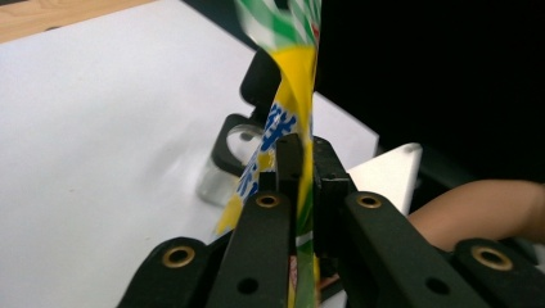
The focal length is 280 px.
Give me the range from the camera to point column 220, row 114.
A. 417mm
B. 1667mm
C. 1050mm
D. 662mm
A
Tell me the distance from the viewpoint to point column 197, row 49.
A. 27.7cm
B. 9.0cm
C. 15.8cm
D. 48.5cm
D
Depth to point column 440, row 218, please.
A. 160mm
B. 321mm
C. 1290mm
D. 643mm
B
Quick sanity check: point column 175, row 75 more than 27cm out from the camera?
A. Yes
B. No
A
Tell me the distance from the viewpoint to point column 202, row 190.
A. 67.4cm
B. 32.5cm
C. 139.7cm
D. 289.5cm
B
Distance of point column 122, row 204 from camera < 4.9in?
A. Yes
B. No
B
